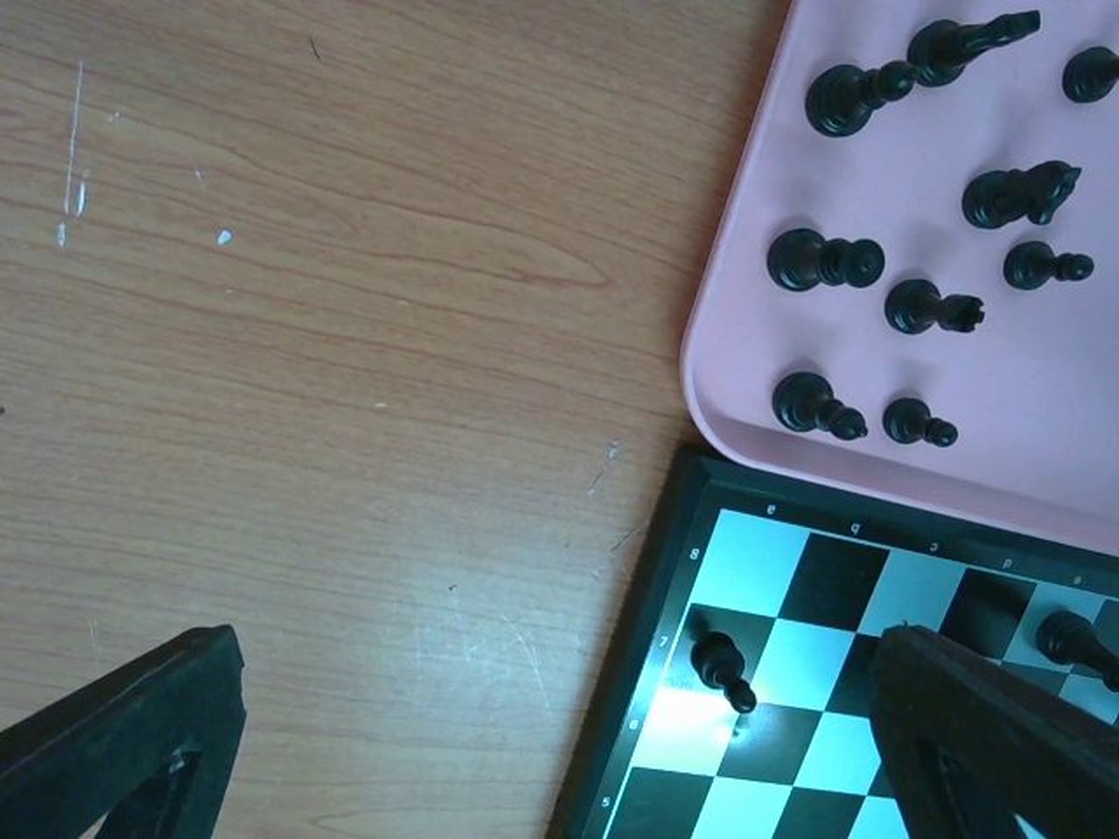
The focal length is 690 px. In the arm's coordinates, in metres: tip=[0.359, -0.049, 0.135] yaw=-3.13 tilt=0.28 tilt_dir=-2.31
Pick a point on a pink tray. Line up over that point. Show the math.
Pink tray: pixel (1027, 385)
Where the gripper would land: (483, 445)
Offset right in the picture ≈ 0.190 m
Offset up in the picture ≈ 0.013 m
Picture right, in the arm's axes = (cos(yaw), sin(yaw)) = (cos(-3.13), sin(-3.13)) = (-1.000, -0.012)
Picture up, in the arm's axes = (-sin(yaw), cos(yaw)) = (0.012, -1.000)
Move = offset right × picture right + offset up × picture up = 0.190 × (-1.000, -0.012) + 0.013 × (0.012, -1.000) = (-0.190, -0.015) m
New position = tip + move = (0.359, -0.049) + (-0.190, -0.015) = (0.169, -0.064) m
Length of the move = √((-0.190)² + (-0.015)²) = 0.191 m
Lined up to begin with (within 0.02 m)? 0.191 ≥ 0.02, so no
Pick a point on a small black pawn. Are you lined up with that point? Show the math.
Small black pawn: pixel (806, 406)
Where the gripper would land: (483, 445)
Offset right in the picture ≈ 0.101 m
Offset up in the picture ≈ 0.011 m
Picture right, in the arm's axes = (cos(yaw), sin(yaw)) = (cos(-3.13), sin(-3.13)) = (-1.000, -0.012)
Picture up, in the arm's axes = (-sin(yaw), cos(yaw)) = (0.012, -1.000)
Move = offset right × picture right + offset up × picture up = 0.101 × (-1.000, -0.012) + 0.011 × (0.012, -1.000) = (-0.101, -0.012) m
New position = tip + move = (0.359, -0.049) + (-0.101, -0.012) = (0.258, -0.061) m
Length of the move = √((-0.101)² + (-0.012)²) = 0.102 m
Lined up (within 0.02 m)? 0.102 ≥ 0.02, so no
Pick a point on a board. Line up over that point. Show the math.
Board: pixel (801, 568)
Where the gripper would land: (483, 445)
Offset right in the picture ≈ 0.102 m
Offset up in the picture ≈ -0.043 m
Picture right, in the arm's axes = (cos(yaw), sin(yaw)) = (cos(-3.13), sin(-3.13)) = (-1.000, -0.012)
Picture up, in the arm's axes = (-sin(yaw), cos(yaw)) = (0.012, -1.000)
Move = offset right × picture right + offset up × picture up = 0.102 × (-1.000, -0.012) + (-0.043) × (0.012, -1.000) = (-0.103, 0.042) m
New position = tip + move = (0.359, -0.049) + (-0.103, 0.042) = (0.256, -0.007) m
Length of the move = √((-0.103)² + 0.042²) = 0.111 m
Lined up to begin with (within 0.02 m)? 0.111 ≥ 0.02, so no
